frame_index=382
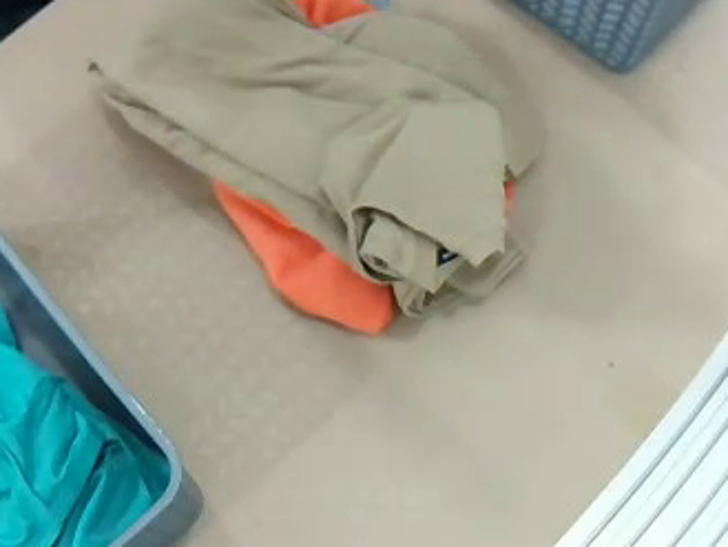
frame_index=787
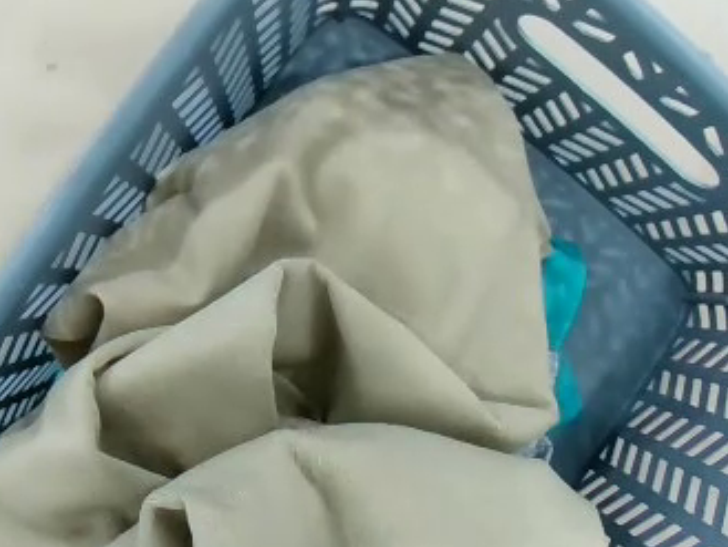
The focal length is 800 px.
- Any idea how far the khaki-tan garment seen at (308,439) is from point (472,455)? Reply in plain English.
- Somewhere around 1.8 in.
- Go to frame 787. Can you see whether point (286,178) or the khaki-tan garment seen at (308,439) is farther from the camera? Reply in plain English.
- Point (286,178) is more distant.
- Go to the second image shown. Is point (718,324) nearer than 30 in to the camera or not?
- Yes
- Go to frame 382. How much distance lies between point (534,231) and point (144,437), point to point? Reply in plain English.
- About 12.1 in.
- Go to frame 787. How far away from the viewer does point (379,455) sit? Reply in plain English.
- It's roughly 7.4 in from the lens.
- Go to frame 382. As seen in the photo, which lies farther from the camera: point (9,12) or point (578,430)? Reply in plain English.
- Point (9,12) is further.
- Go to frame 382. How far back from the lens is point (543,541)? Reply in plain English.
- It's roughly 19.1 in from the lens.
